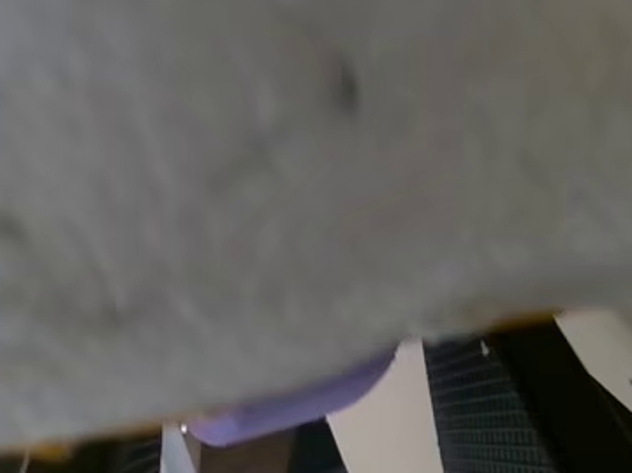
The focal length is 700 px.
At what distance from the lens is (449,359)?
8.5cm

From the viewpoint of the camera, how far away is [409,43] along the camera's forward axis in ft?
0.17

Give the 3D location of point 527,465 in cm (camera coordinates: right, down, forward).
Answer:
(2.0, 2.2, 6.8)

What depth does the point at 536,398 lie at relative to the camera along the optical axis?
0.222 ft

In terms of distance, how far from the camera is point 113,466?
63mm

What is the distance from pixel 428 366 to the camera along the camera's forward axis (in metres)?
0.09

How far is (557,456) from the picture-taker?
0.06 meters

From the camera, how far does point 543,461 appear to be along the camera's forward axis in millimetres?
65

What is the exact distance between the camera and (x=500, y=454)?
7.3 centimetres

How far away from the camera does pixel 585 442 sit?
65 millimetres
